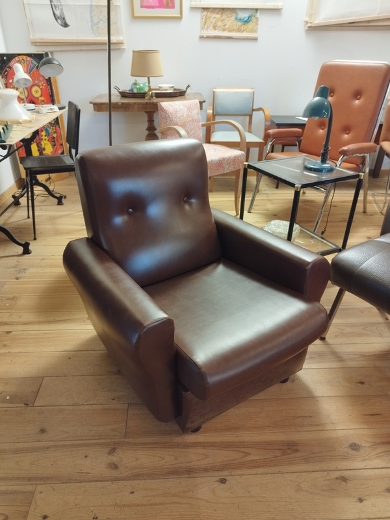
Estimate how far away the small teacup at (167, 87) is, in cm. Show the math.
Opposite edges: (158, 87), (174, 87)
Real span ≈ 14.1 cm
Span in pixels = 174 − 158 = 16 px
Focal length ≈ 360 px
Distance = focal length × real span ÷ span in pixels = 360 × 14.1 ÷ 16 = 317.2 cm
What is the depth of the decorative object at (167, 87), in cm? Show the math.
Opposite edges: (158, 87), (174, 87)
Real span ≈ 14.1 cm
Span in pixels = 174 − 158 = 16 px
Distance = focal length × real span ÷ span in pixels = 360 × 14.1 ÷ 16 = 317.2 cm
